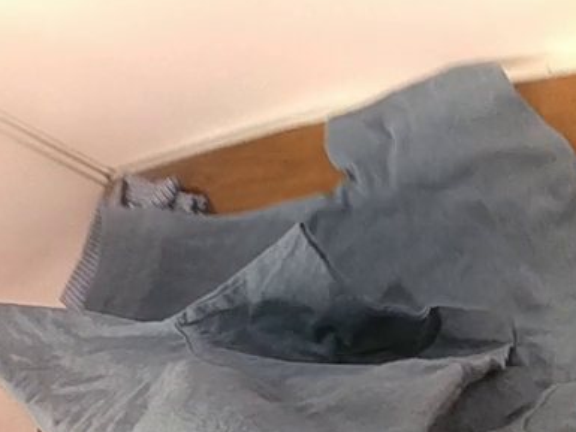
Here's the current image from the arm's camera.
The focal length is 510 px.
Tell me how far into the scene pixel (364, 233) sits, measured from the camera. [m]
Approximately 0.424 meters.
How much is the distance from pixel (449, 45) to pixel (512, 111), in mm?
I get 92 millimeters.
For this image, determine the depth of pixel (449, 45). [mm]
I'd say 419 millimeters.
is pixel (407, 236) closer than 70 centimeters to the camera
Yes.
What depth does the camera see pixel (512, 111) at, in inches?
It's roughly 14.5 inches from the lens.
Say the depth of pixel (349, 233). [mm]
Maybe 433 millimeters.
